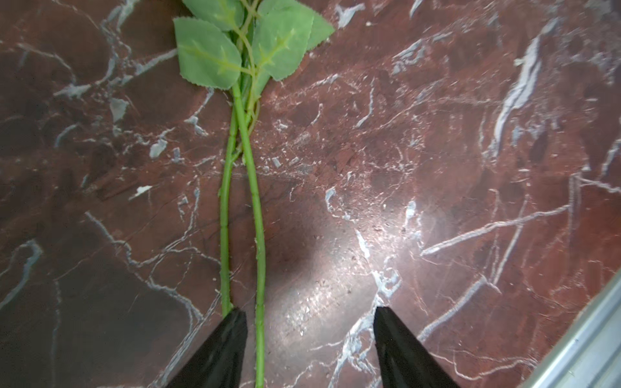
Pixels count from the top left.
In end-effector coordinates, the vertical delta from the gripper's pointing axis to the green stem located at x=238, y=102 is 7.4 centimetres up.
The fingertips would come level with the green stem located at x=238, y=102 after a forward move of 8.0 centimetres.
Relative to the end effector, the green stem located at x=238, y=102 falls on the left.
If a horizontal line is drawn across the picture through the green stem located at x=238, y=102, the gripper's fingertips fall below it.
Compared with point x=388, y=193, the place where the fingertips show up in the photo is lower.
